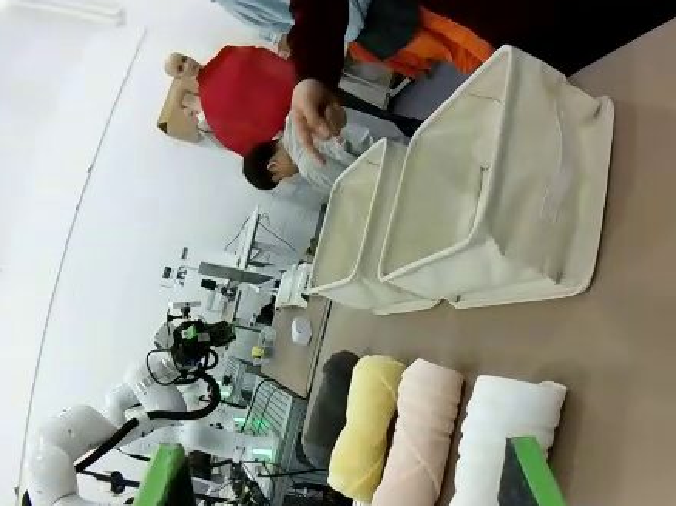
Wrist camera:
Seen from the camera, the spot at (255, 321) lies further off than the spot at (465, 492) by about 297 cm.
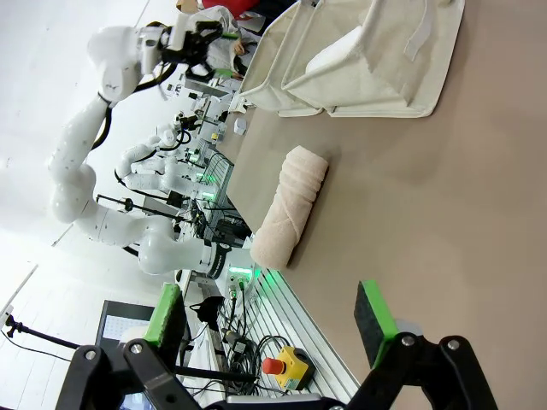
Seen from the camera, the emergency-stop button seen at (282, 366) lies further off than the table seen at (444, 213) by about 32 cm.
